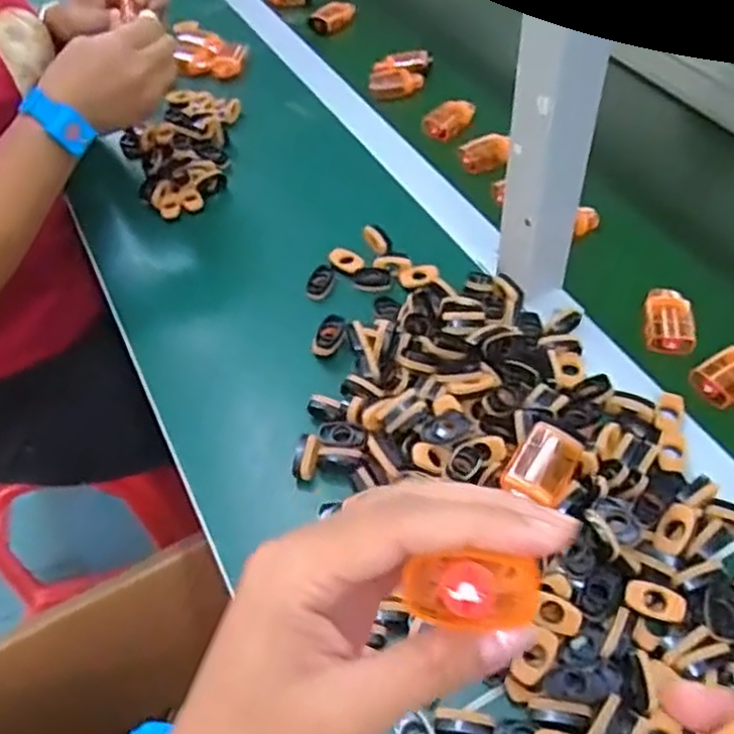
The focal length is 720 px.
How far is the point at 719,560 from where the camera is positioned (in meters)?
0.43

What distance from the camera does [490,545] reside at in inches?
7.42

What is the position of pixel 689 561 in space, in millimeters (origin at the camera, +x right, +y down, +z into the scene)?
(197, 119, 437)

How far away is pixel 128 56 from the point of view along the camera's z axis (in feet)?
1.94

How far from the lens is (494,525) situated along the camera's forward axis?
0.619 ft

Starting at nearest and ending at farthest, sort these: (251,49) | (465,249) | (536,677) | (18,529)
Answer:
(536,677) → (465,249) → (251,49) → (18,529)

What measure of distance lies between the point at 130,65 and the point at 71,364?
1.079ft

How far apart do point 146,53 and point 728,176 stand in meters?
0.65

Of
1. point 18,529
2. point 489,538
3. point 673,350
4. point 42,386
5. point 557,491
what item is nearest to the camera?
point 489,538

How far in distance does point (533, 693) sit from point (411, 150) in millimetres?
549

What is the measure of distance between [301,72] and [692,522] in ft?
2.18

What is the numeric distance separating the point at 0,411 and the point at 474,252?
1.712 ft

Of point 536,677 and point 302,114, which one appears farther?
point 302,114

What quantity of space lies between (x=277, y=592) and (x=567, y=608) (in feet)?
0.87

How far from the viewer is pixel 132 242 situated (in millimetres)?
702

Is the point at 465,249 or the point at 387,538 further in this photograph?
the point at 465,249

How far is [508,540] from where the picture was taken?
0.19m

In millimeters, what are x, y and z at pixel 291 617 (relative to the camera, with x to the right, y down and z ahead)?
(-20, 68, 195)

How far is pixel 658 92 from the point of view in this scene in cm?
83.9

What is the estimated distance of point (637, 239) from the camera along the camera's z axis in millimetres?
912

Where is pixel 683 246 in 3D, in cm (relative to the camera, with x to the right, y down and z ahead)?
(39.6, -15.1, 89.6)

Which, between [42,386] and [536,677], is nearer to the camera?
[536,677]

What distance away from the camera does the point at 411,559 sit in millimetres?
193
